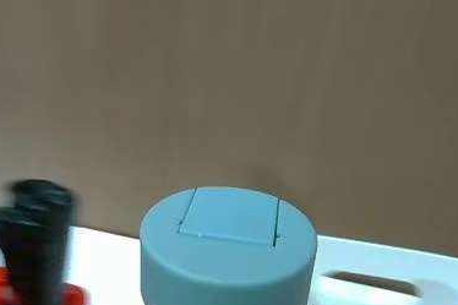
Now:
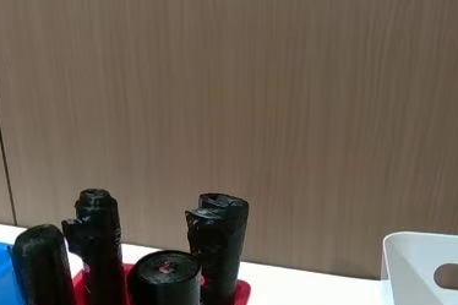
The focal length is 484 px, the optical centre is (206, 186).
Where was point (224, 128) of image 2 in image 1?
[84, 67]
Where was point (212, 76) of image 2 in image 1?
out of view
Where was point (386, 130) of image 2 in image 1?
[288, 90]
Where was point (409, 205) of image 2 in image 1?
[308, 183]
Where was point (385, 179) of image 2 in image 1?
[282, 150]
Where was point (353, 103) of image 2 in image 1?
[249, 51]
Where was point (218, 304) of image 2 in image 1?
out of view
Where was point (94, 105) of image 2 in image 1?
out of view
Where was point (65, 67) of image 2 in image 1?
out of view
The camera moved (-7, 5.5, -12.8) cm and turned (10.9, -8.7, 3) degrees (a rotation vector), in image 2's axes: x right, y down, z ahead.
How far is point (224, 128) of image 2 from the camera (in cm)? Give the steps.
Same point in image 1: (84, 67)
Lens distortion: small
Without the rotation = (84, 67) rotated by (-10.9, 8.7, -3) degrees = (159, 168)
Shift in x = 159 - 224 = -65 px
Pixels from centre = 159 - 206 = -47 px
Depth = (focal length × move right - pixels from centre × move ahead) / shift = (484 × (-7) - (-47) × (-12.8)) / (-65) = (-3388 - 601.6) / (-65) = -3989.6 / (-65) = 61.4 cm
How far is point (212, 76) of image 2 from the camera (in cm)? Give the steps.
Same point in image 1: out of view, so can't triangulate
Depth by eye ≈ 58.8 cm
